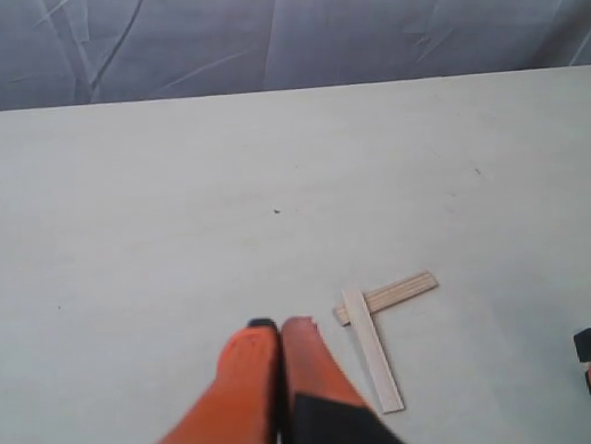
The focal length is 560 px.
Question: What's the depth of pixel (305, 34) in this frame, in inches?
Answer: Somewhere near 32.2 in.

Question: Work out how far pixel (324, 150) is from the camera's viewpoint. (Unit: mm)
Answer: Maybe 661 mm.

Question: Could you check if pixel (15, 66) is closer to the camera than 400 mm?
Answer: no

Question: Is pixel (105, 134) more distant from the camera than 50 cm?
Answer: yes

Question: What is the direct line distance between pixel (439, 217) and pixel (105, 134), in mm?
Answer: approx 378 mm

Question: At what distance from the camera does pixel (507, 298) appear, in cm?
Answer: I'd estimate 56.5 cm.

